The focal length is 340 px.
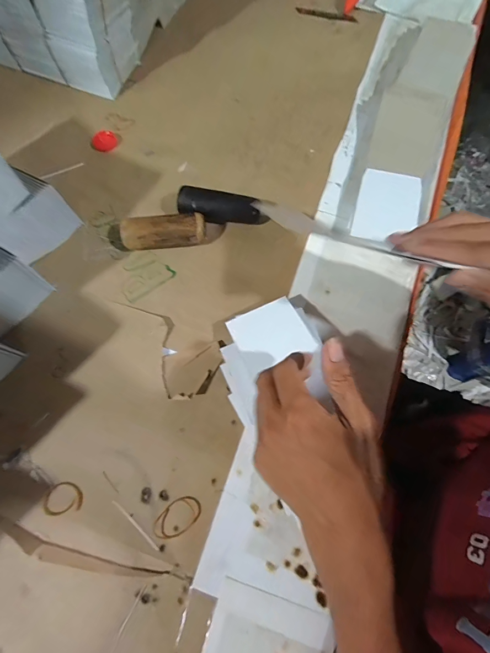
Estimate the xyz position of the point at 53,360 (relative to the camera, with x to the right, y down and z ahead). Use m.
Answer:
(-0.218, 0.039, 0.382)

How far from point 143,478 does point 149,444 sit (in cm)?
3.4

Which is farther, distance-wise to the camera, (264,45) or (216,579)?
(264,45)

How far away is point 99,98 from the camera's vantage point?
1.685ft

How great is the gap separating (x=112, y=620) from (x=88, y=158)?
0.543 meters

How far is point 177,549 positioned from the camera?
1.066ft

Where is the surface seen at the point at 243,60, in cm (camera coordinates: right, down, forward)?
(-0.2, -42.9, 54.0)

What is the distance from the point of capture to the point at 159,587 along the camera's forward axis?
0.313 meters

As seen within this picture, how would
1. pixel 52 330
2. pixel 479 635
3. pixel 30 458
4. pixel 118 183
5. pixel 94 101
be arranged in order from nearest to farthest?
pixel 479 635
pixel 30 458
pixel 52 330
pixel 118 183
pixel 94 101

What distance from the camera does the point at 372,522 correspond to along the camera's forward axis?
0.711ft

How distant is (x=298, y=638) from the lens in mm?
304

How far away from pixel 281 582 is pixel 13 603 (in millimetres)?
250

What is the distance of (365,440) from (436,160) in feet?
1.379

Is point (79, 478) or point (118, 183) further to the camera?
point (118, 183)

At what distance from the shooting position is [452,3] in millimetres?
543

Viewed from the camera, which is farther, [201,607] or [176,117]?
[176,117]

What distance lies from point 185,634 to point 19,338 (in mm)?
352

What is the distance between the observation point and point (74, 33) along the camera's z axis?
443 millimetres

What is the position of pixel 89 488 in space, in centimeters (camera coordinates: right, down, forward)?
(-16.0, 16.6, 34.3)

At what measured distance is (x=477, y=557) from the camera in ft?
0.816

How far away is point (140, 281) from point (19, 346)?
0.158 metres

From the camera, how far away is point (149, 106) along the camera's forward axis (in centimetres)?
50.7

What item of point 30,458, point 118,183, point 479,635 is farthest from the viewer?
point 118,183
